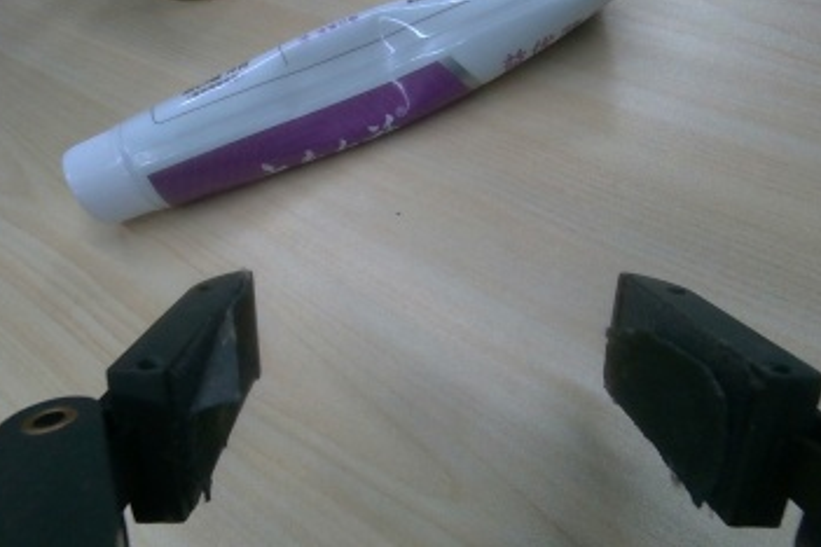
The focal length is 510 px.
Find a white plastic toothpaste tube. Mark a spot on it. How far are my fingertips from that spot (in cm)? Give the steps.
Where the fingertips would meet: pixel (425, 295), depth ~ 11.2 cm
White plastic toothpaste tube: pixel (373, 71), depth ~ 16.1 cm
Ahead = object depth - fingertip depth = 16.1 - 11.2 = 4.9 cm
Right of the fingertips ~ -1.3 cm
Down from the fingertips ~ -6.8 cm
Distance = sqrt(ahead**2 + right**2 + down**2) = sqrt(4.9**2 + (-1.3)**2 + (-6.8)**2) = 8.5 cm
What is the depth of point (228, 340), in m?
0.079
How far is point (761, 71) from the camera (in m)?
0.165
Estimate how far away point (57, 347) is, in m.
0.158
